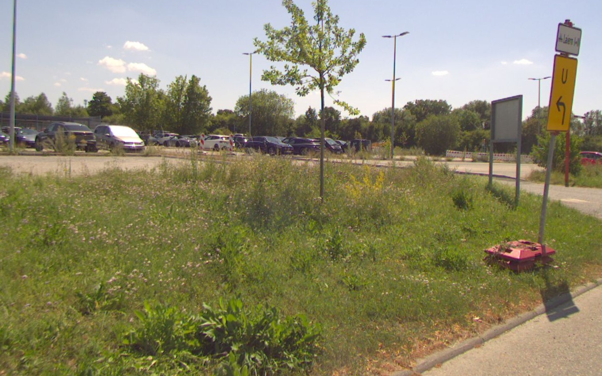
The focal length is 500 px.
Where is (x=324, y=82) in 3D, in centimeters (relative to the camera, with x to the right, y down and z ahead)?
(39, -172, 840)

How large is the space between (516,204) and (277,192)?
5199 millimetres

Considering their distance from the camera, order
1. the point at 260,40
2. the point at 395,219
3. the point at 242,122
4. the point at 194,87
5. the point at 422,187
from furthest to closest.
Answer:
the point at 242,122 → the point at 194,87 → the point at 422,187 → the point at 260,40 → the point at 395,219

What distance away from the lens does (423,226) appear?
25.4 ft

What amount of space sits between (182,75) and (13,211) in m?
61.0

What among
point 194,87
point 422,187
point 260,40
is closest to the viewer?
point 260,40

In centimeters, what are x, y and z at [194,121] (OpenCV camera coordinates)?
(-1408, -848, 6452)

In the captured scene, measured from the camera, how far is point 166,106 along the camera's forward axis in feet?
210

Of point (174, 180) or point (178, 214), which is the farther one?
point (174, 180)

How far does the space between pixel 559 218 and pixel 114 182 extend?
7.94 metres

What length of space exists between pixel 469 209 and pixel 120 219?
5366 millimetres

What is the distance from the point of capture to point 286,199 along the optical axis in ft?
25.0

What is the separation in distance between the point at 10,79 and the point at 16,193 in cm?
1831

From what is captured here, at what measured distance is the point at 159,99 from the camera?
206ft

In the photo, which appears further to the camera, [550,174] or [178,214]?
[550,174]

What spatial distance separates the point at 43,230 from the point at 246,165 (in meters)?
5.13

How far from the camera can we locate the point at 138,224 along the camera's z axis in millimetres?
5836

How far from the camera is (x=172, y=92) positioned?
6284cm

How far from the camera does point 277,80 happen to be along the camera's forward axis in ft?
28.0

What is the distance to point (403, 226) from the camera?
7634 millimetres

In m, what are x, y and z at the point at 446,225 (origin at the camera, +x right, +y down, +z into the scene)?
(2.24, 0.55, 7.94)

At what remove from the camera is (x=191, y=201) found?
8.09 m

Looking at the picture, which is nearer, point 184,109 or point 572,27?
point 572,27
